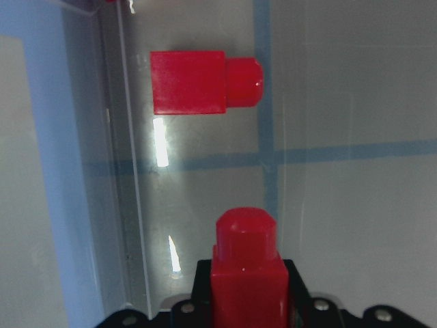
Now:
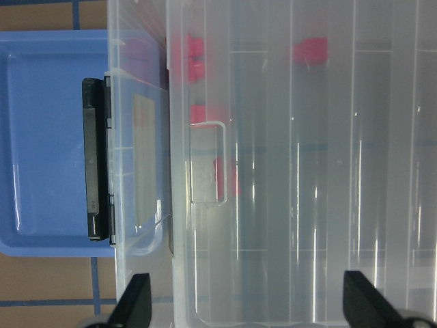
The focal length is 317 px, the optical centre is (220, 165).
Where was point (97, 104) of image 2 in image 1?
out of view
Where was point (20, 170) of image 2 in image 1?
out of view
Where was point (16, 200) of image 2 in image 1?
out of view
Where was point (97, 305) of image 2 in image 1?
out of view
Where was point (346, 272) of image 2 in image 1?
on the gripper
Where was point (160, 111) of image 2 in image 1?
[62, 73]
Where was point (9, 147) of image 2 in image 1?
out of view
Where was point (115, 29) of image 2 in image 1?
out of view
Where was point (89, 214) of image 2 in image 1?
out of view
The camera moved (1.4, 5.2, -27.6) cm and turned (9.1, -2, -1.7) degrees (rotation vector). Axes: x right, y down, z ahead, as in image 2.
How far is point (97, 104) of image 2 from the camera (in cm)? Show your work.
Match in image 1: out of view, so can't triangulate
Estimated depth ≈ 33.1 cm
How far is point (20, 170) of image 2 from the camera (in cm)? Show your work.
Match in image 1: out of view, so can't triangulate
Estimated depth ≈ 48.6 cm
